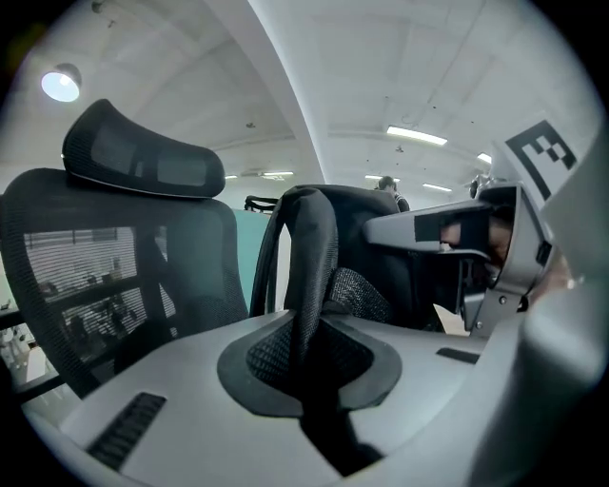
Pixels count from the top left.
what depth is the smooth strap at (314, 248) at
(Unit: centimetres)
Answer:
11 centimetres.
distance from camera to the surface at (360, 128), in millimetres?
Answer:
2606 millimetres.
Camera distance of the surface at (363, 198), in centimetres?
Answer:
14 centimetres.
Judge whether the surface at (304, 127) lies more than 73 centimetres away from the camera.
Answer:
Yes.
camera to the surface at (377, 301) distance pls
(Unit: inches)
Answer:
5 inches.
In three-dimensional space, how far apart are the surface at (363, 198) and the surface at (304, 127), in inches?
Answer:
73 inches.
